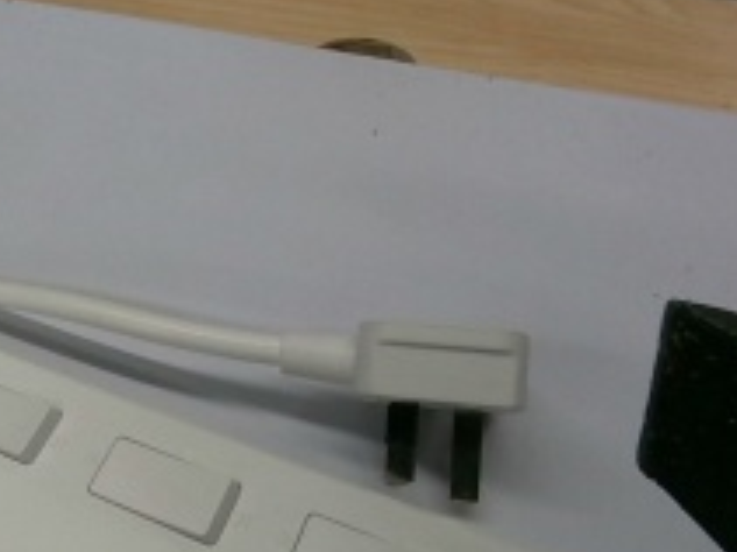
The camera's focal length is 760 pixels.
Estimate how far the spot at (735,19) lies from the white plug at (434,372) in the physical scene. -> About 24.2 centimetres.
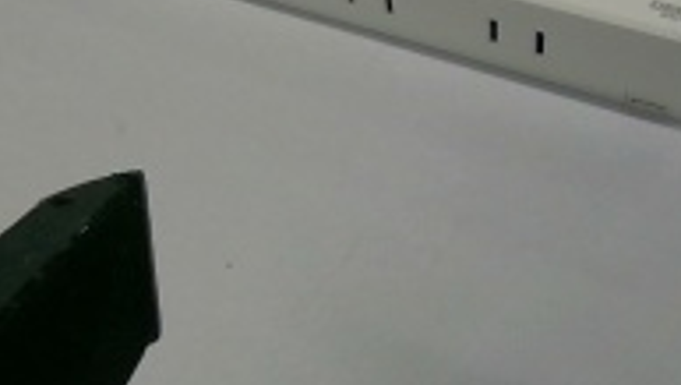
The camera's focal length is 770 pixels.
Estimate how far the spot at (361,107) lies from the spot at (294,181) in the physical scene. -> About 2.8 centimetres.
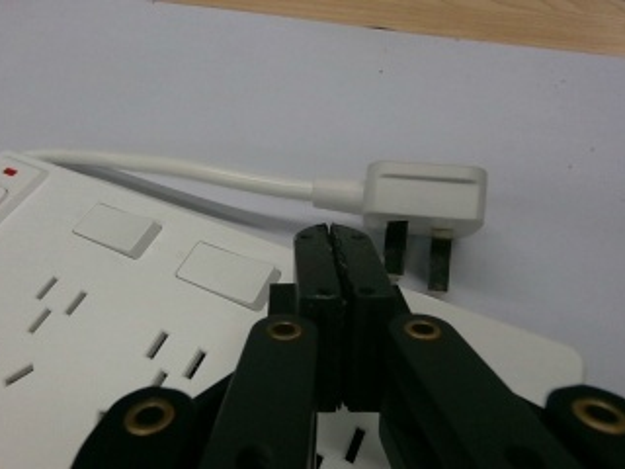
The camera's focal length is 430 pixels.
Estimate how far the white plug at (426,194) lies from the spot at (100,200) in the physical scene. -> About 10.9 centimetres.
